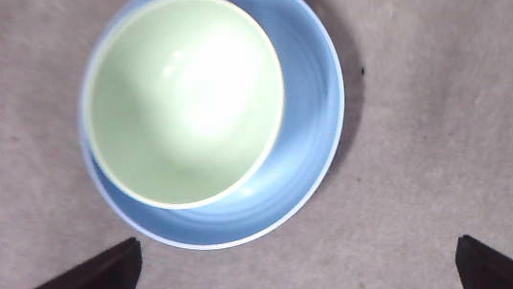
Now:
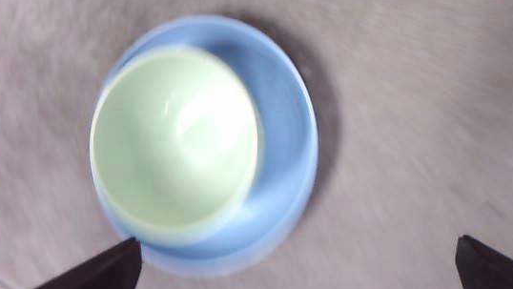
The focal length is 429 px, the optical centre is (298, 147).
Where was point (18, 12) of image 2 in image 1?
out of view
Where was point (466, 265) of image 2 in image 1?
on the gripper
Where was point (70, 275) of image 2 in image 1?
on the gripper
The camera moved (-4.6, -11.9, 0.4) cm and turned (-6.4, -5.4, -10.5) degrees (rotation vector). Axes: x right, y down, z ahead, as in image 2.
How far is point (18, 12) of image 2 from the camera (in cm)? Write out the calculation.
Same point in image 1: out of view, so can't triangulate
Depth ≈ 42.2 cm
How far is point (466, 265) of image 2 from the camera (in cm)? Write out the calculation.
Same point in image 1: it moves with the camera, so can't triangulate
Depth ≈ 11.5 cm
